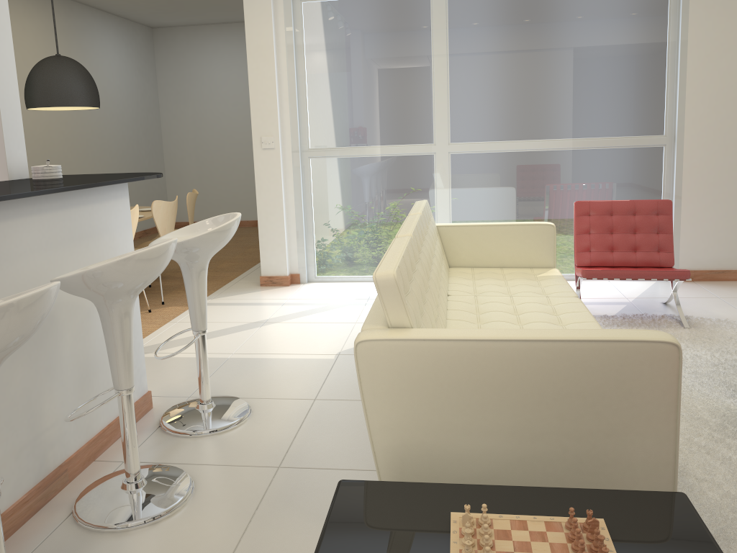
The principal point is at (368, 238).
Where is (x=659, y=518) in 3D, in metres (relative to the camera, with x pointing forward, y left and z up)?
(1.54, -0.70, -0.68)

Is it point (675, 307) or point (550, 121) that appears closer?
point (675, 307)

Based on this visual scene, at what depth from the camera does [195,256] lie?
2953mm

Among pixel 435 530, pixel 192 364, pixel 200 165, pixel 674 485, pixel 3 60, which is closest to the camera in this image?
pixel 435 530

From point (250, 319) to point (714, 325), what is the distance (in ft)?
10.9

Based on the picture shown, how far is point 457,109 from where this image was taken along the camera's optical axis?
18.7 feet

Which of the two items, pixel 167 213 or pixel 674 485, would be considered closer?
pixel 674 485

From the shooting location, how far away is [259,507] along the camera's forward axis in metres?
2.39

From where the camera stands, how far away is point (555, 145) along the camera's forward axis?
222 inches

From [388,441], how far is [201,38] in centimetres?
920

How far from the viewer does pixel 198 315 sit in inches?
121

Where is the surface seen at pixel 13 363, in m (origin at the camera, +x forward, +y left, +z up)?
(2.32, 1.29, -0.45)

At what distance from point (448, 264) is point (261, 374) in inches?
58.2

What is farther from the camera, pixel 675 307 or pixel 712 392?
pixel 675 307

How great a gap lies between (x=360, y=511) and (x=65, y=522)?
4.47 feet

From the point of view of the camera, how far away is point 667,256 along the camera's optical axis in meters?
4.68

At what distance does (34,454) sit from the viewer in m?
2.43

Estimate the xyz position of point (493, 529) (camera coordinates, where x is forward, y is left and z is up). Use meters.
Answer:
(1.49, -0.29, -0.68)

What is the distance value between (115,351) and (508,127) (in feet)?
13.8

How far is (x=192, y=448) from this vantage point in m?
2.87

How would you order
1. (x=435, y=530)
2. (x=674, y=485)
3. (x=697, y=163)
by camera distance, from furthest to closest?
1. (x=697, y=163)
2. (x=674, y=485)
3. (x=435, y=530)

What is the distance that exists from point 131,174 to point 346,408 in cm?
165

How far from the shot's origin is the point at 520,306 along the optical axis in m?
3.38
